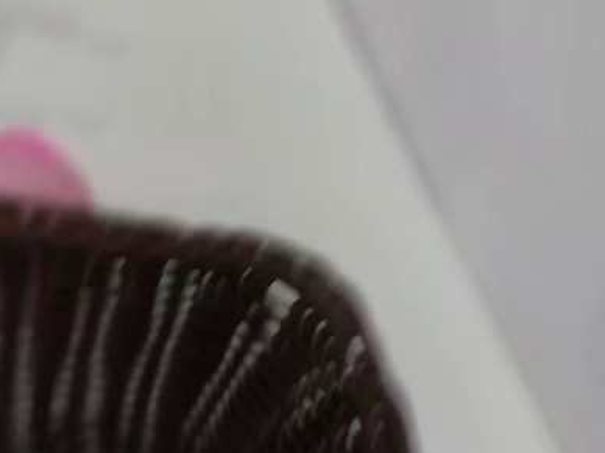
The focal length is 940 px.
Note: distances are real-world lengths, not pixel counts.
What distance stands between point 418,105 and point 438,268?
0.103 meters

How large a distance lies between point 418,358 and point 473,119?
125mm

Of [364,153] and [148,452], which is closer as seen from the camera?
[148,452]

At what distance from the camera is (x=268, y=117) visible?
508mm

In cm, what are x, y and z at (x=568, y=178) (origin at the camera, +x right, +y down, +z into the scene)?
(10.9, -2.0, 39.7)

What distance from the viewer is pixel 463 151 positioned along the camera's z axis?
47.3 cm

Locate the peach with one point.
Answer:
[11,168]

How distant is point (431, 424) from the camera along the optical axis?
1.297 ft

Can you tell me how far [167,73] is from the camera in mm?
509

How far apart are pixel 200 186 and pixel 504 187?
0.143 metres

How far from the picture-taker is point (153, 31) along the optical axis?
20.89 inches

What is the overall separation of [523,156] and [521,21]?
6.2 centimetres

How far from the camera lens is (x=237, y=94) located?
51.4cm

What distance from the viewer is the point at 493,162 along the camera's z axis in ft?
1.471

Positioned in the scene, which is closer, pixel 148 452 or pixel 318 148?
pixel 148 452

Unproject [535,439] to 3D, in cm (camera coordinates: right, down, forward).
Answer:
(9.7, 8.9, 40.4)

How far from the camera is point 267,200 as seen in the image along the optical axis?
46.2 centimetres
